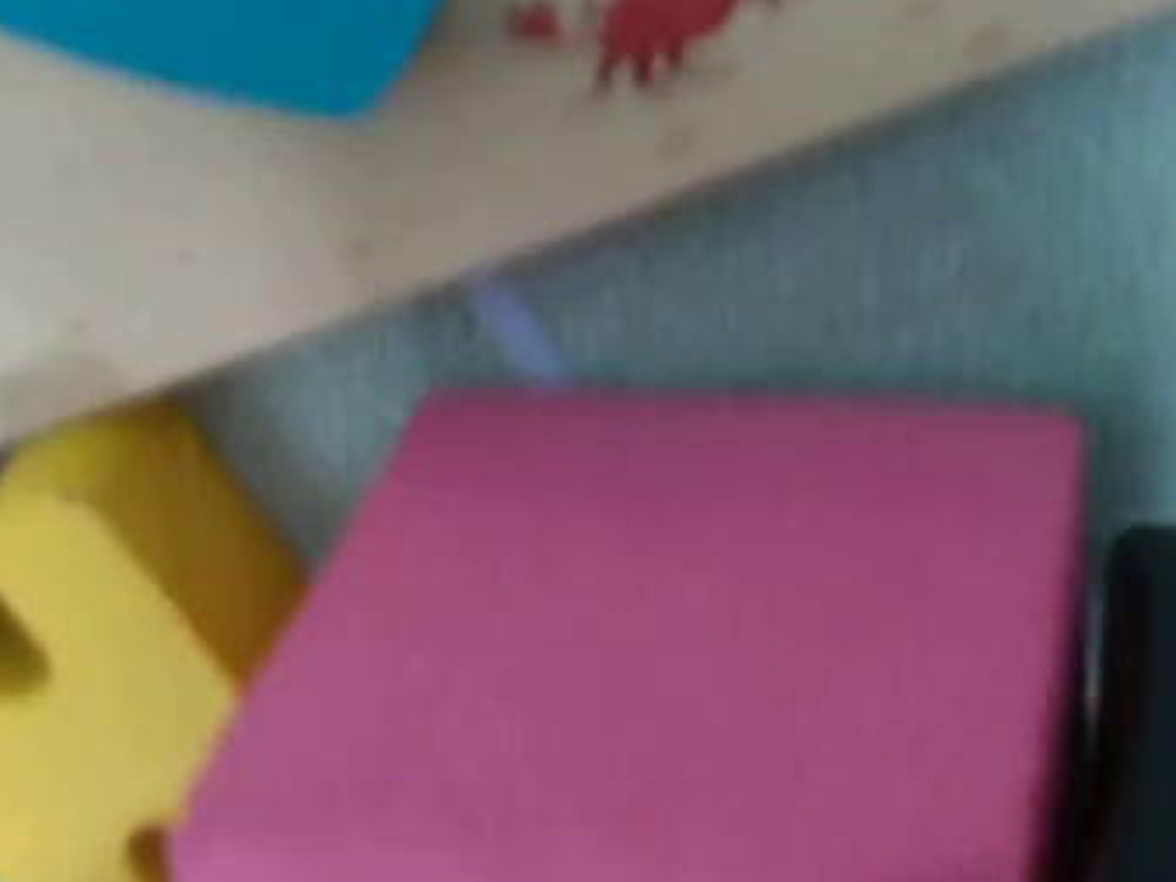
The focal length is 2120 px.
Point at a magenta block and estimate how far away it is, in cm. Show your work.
Location: (652, 687)
Opposite edges: (257, 684), (1069, 684)
Size in the image = 1069 − 257 = 812 px
Physical size ≈ 3.6 cm
Depth = focal length × physical size ÷ size in the image = 2120 × 3.6 ÷ 812 = 9.4 cm
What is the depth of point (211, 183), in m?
0.109
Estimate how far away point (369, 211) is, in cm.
10.8
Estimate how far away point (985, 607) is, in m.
0.097
